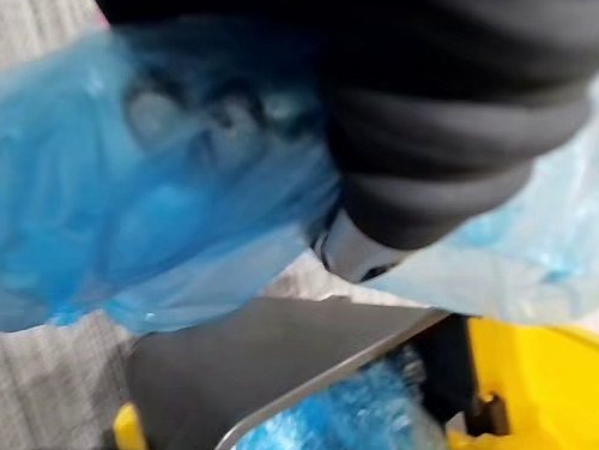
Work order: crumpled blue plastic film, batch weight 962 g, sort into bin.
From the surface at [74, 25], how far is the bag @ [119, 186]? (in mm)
571
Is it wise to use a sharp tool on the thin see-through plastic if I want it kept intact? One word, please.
No
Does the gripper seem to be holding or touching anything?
Possibly touching blue plastic, but unclear
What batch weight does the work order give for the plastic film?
962 g
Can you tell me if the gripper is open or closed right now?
Can't tell from this view
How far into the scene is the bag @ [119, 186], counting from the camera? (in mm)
94
